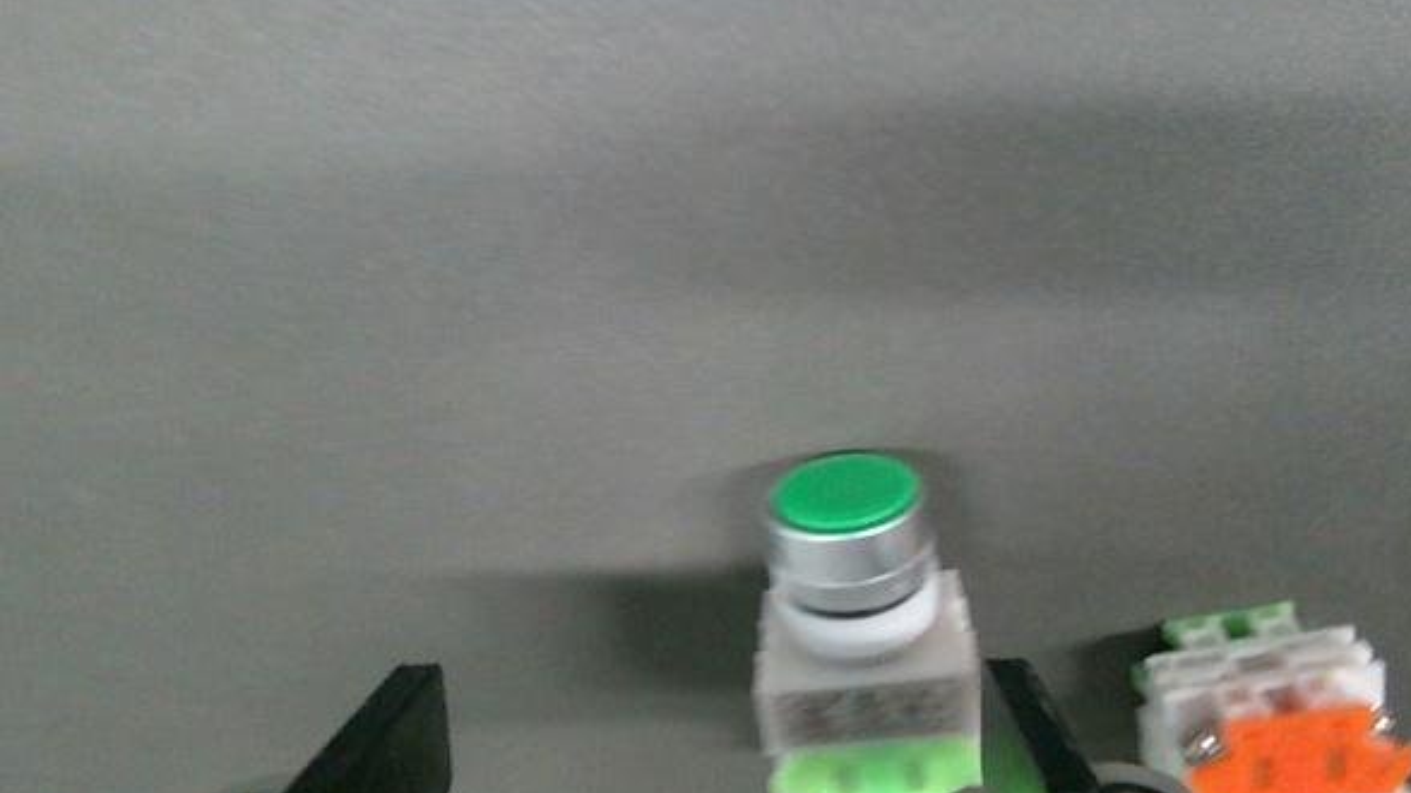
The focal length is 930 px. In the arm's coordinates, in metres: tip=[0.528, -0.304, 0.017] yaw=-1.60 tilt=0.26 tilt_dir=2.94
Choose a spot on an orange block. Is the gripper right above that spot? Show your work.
Orange block: pixel (1306, 758)
Going straight down, the gripper lands at: (728, 651)
Offset right in the image ≈ 0.098 m
Offset up in the image ≈ 0.002 m
Image right, in the arm's axes = (cos(yaw), sin(yaw)) = (cos(-1.60), sin(-1.60)) = (-0.029, -1.000)
Image up, in the arm's axes = (-sin(yaw), cos(yaw)) = (1.000, -0.029)
Move = offset right × image right + offset up × image up = 0.098 × (-0.029, -1.000) + 0.002 × (1.000, -0.029) = (-0.001, -0.098) m
New position = tip + move = (0.528, -0.304) + (-0.001, -0.098) = (0.527, -0.402) m
Distance to move = √((-0.001)² + (-0.098)²) = 0.098 m
Lined up (within 0.02 m)? 0.098 ≥ 0.02, so no
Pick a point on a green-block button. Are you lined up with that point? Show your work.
Green-block button: pixel (847, 493)
Going straight down, the gripper lands at: (728, 651)
Offset right in the image ≈ 0.023 m
Offset up in the image ≈ 0.043 m
Image right, in the arm's axes = (cos(yaw), sin(yaw)) = (cos(-1.60), sin(-1.60)) = (-0.029, -1.000)
Image up, in the arm's axes = (-sin(yaw), cos(yaw)) = (1.000, -0.029)
Move = offset right × image right + offset up × image up = 0.023 × (-0.029, -1.000) + 0.043 × (1.000, -0.029) = (0.042, -0.024) m
New position = tip + move = (0.528, -0.304) + (0.042, -0.024) = (0.570, -0.328) m
Distance to move = √(0.042² + (-0.024)²) = 0.048 m
Lined up (within 0.02 m)? 0.048 ≥ 0.02, so no
